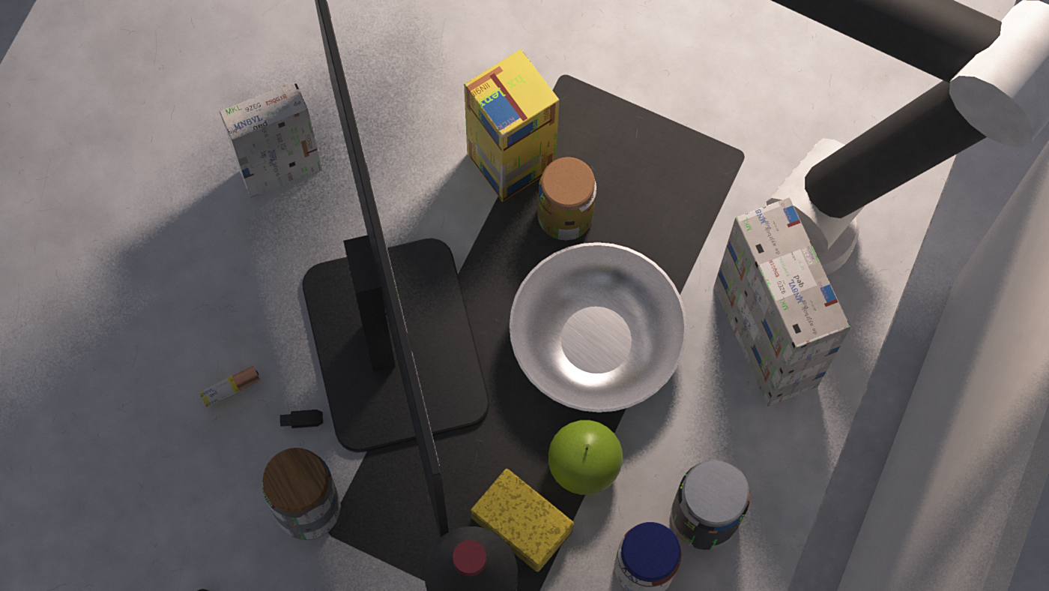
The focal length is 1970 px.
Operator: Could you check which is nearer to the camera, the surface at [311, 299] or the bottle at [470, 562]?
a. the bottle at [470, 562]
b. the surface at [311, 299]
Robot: a. the bottle at [470, 562]
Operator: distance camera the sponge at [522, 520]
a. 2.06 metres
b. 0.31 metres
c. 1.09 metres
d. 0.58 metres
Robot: a. 2.06 metres
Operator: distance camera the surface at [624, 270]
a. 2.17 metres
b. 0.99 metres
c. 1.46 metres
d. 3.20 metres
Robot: a. 2.17 metres
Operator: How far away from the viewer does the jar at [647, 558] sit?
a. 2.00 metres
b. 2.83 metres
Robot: a. 2.00 metres
